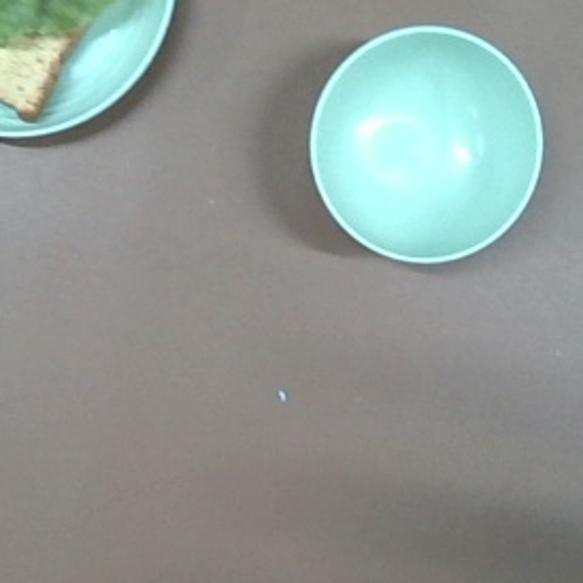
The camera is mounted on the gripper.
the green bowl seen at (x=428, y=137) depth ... 51.6 cm
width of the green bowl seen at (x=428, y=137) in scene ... 13.4 cm
